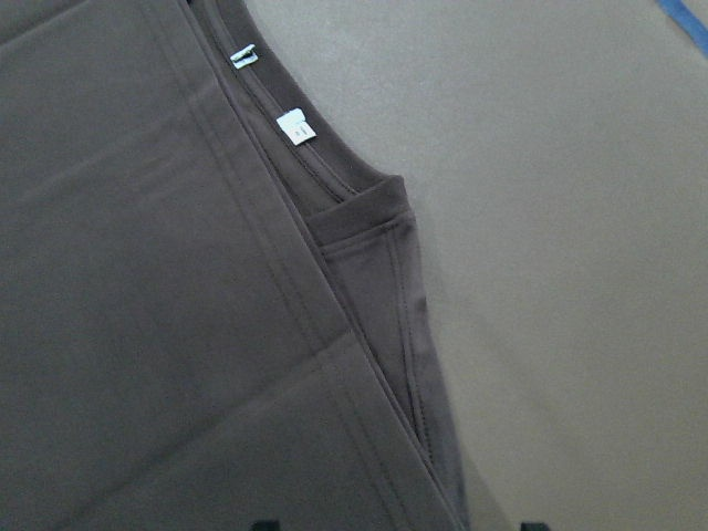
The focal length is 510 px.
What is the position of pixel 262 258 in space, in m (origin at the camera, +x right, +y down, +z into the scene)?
(-0.043, -0.003, 0.239)

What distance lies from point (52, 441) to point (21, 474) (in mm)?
18

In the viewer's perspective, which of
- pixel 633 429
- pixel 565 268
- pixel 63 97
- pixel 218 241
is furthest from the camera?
pixel 63 97

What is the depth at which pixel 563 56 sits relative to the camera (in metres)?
0.253

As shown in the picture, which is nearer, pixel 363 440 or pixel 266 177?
pixel 363 440

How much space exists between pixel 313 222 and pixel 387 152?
0.051 m

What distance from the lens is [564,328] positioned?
0.708ft

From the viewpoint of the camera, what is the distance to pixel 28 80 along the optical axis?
0.289m

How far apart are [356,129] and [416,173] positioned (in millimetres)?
38

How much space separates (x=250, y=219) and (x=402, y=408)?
0.112 m

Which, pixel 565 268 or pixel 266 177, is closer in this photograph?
pixel 565 268

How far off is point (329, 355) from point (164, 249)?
97 millimetres

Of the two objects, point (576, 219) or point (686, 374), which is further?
point (576, 219)

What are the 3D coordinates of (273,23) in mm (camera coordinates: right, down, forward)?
(-45, -131, 280)

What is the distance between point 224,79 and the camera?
270mm

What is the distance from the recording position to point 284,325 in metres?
0.229

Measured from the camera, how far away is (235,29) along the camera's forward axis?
281mm

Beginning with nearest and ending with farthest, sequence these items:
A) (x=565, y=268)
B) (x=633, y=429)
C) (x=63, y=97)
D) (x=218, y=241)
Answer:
1. (x=633, y=429)
2. (x=565, y=268)
3. (x=218, y=241)
4. (x=63, y=97)

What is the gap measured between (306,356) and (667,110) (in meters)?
0.202

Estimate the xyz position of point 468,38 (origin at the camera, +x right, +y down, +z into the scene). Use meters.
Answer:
(0.058, -0.116, 0.262)

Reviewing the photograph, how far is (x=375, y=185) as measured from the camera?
238 millimetres

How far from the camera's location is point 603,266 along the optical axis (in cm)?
22.1

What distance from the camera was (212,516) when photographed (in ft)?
0.689
